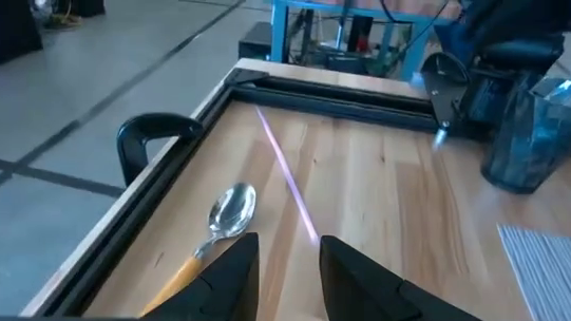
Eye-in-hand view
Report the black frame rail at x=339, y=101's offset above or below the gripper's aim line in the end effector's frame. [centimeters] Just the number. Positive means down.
-0.9
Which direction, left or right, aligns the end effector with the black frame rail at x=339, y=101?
right
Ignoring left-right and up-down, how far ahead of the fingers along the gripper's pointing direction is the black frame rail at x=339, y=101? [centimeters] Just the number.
43.7
